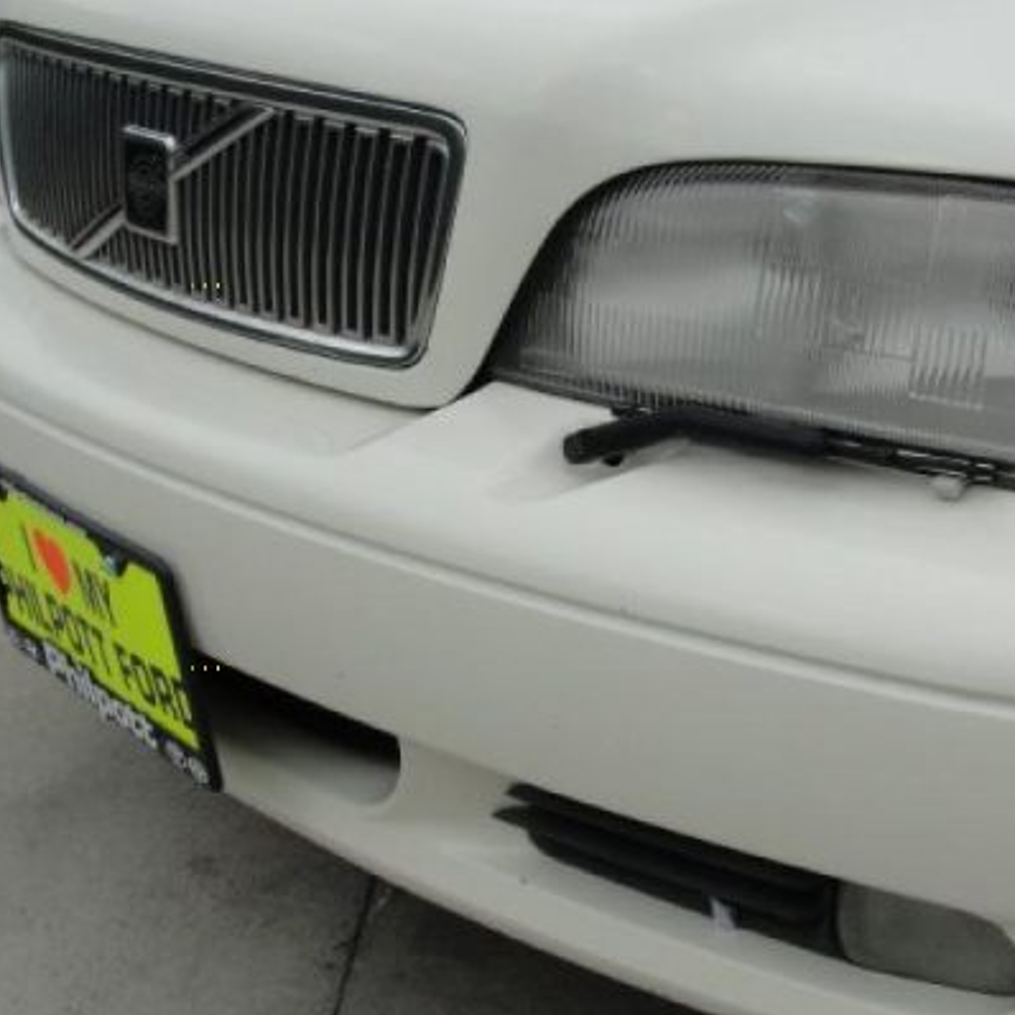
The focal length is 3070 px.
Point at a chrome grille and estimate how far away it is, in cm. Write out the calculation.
Pixel: (233, 192)
Edge pixels: (3, 116), (442, 263)
Apparent span = sqrt((442 - 3)^2 + (263 - 116)^2) = 463 px
Actual span ≈ 29.9 cm
Distance from the camera = focal length * actual span / apparent span = 3070 * 29.9 / 463 = 198.3 cm
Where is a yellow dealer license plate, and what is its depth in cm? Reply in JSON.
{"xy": [93, 615], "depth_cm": 206.6}
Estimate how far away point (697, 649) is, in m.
1.69
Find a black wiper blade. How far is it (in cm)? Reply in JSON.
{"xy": [789, 442], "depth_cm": 172.9}
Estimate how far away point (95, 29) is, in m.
2.07
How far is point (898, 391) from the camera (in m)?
1.74
